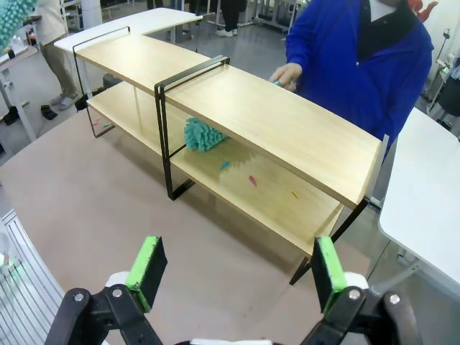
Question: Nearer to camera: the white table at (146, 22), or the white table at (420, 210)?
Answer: The white table at (420, 210).

